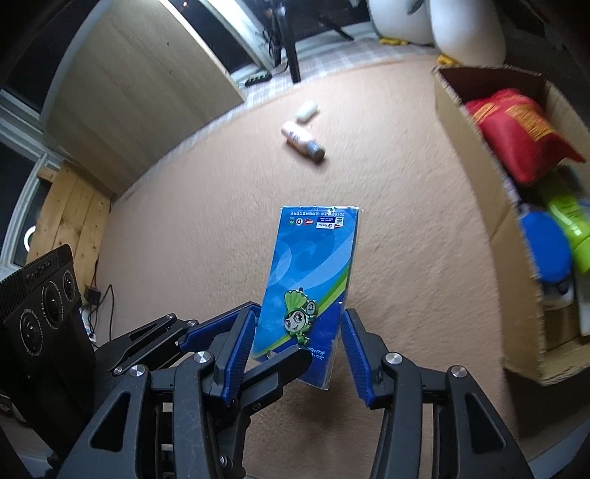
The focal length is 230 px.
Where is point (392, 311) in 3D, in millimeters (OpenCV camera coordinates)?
(74, 43, 160)

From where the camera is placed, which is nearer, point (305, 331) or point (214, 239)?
point (305, 331)

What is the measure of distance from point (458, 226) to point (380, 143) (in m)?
0.118

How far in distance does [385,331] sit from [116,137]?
69.2 centimetres

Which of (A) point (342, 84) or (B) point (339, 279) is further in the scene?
(A) point (342, 84)

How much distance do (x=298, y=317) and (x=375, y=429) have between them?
4.67 inches

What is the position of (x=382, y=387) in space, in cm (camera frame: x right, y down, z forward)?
(2.9, 4.5, 6.4)

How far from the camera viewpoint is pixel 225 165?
313mm

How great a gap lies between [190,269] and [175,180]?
22.0 centimetres

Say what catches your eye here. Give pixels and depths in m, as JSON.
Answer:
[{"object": "card packet", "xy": [313, 258], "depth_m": 0.133}, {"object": "cardboard box", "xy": [476, 147], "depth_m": 0.113}]

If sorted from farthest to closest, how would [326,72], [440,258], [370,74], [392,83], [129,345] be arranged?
[326,72] > [370,74] > [392,83] > [440,258] > [129,345]

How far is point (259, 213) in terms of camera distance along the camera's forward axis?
0.250m

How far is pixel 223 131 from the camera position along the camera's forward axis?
35.7cm

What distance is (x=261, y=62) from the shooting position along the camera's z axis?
0.360 meters

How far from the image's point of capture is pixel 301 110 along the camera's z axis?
260 millimetres

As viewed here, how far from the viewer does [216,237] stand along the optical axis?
0.271 meters

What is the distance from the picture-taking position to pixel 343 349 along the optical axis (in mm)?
169

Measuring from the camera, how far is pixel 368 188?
7.82 inches
